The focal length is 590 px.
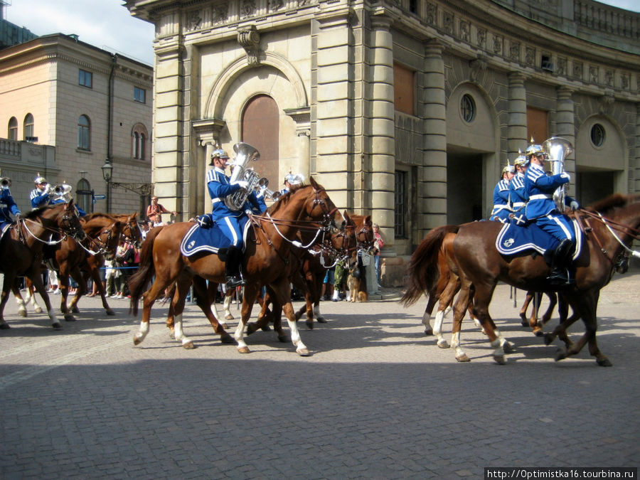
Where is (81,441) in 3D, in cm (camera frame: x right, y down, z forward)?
(-198, 167, 493)

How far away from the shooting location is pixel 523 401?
6.21 m

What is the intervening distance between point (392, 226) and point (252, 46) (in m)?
7.71

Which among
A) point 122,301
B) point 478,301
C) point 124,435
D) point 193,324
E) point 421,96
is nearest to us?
point 124,435

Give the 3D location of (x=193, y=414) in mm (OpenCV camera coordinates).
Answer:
(-1214, 1675, 5719)

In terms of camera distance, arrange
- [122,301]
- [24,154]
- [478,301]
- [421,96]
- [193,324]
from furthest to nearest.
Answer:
[24,154] > [421,96] > [122,301] > [193,324] > [478,301]

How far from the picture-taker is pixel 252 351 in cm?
912

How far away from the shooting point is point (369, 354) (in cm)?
888

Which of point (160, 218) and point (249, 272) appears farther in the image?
point (160, 218)

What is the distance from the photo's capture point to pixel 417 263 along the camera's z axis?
9992mm

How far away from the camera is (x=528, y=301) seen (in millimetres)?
11742

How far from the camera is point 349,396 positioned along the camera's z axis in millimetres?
6387

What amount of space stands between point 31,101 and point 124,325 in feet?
103

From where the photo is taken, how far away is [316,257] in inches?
472

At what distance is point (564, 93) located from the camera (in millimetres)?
25859

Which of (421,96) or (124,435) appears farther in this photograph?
(421,96)

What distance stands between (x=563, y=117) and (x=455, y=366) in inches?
829

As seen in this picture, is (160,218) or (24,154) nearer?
(160,218)

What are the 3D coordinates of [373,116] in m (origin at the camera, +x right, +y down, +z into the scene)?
(1.64, -3.77, 18.14)

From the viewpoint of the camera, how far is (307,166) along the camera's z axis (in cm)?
1905

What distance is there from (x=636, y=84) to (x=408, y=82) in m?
15.1

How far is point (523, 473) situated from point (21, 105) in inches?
1630

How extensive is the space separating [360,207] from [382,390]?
11.7 metres
